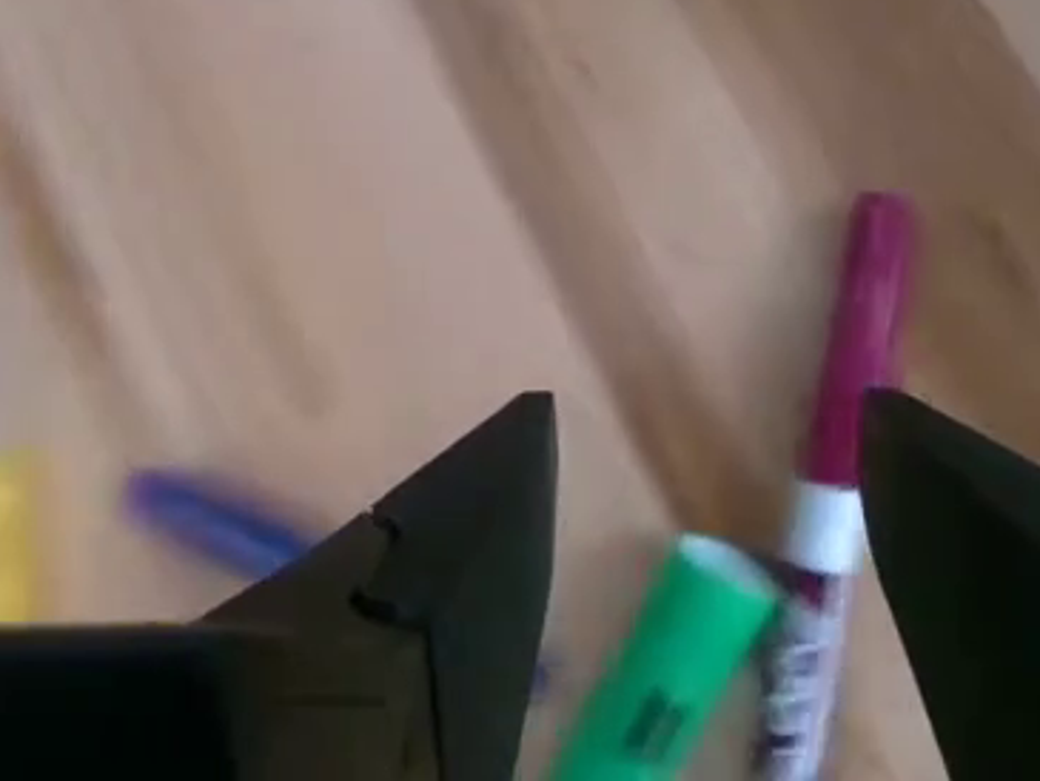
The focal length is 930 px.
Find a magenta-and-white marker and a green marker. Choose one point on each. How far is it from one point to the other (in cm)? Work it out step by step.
Magenta-and-white marker: pixel (836, 411), depth ~ 15.3 cm
Green marker: pixel (671, 639), depth ~ 15.1 cm
Difference in the image plane ~ 4.6 cm
Depth difference = 15.3 - 15.1 = 0.2 cm
Distance = sqrt(difference in the image plane**2 + depth difference**2) = sqrt(4.6**2 + 0.2**2) = 4.6 cm
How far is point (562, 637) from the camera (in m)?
0.165
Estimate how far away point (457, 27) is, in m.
0.174
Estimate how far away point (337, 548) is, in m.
0.068
